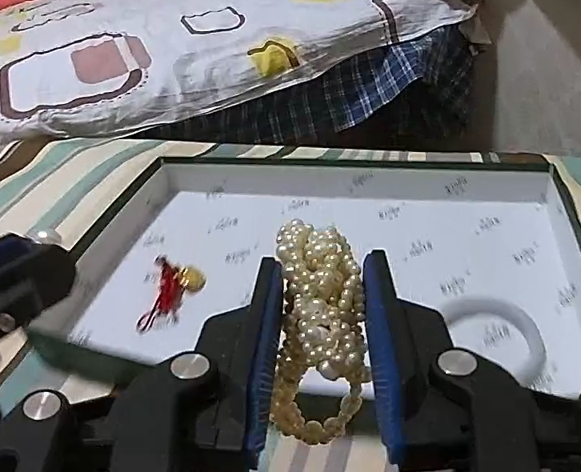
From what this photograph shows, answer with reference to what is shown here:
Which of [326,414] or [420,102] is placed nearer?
[326,414]

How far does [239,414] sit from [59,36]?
98.6 cm

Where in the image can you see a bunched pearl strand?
[320,308]

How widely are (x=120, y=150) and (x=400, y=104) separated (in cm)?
65.9

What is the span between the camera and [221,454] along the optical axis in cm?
7.0

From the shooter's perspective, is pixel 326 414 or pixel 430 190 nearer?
pixel 326 414

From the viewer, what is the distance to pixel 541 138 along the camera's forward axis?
35.27 inches

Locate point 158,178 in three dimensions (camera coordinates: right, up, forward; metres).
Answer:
(-0.115, 0.048, 0.412)

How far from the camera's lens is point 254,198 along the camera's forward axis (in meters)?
0.407

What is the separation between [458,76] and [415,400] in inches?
40.23

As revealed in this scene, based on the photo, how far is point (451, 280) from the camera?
0.302 meters

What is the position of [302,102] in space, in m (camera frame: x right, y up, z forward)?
(0.019, 0.234, 0.835)

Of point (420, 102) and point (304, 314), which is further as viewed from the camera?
point (420, 102)

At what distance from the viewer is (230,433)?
0.072 metres

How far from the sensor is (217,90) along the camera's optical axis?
2.390ft

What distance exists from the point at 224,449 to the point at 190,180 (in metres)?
0.369

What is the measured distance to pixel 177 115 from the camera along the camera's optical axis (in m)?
0.708

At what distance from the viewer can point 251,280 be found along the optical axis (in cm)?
32.8
